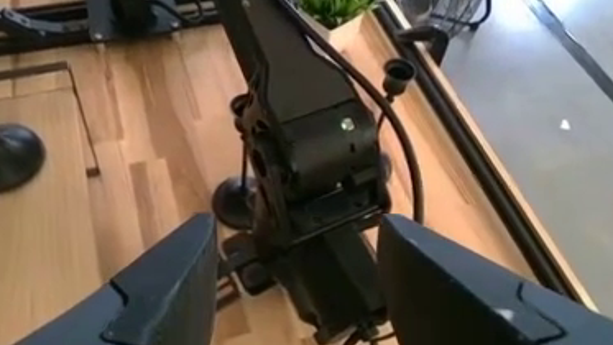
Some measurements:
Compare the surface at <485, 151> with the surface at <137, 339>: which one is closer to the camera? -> The surface at <137, 339>
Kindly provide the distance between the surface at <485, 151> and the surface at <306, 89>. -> 43.2 centimetres
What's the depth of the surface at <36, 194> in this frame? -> 42.6 centimetres
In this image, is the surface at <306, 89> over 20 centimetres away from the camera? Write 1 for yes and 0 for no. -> 1
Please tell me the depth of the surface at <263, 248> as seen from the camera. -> 44.4 centimetres
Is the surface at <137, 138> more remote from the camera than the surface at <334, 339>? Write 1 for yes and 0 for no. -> 1
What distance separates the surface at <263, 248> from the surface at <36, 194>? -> 19.5 centimetres
